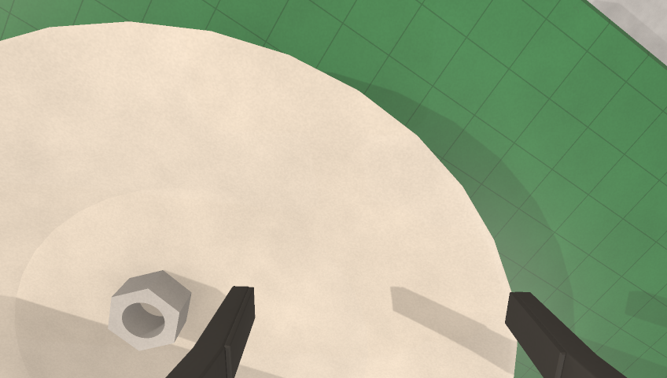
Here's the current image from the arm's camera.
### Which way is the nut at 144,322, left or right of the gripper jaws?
Left.

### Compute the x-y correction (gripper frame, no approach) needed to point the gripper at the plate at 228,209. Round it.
Left: 6cm, then up: 2cm.

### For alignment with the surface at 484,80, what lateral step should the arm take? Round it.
Right: 4cm.

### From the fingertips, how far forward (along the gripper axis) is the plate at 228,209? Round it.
Approx. 4cm.

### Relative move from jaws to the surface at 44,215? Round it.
Left: 12cm, then up: 2cm, then forward: 3cm.

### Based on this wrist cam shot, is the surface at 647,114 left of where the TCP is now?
No.

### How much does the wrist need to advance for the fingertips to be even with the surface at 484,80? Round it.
Approx. 4cm.

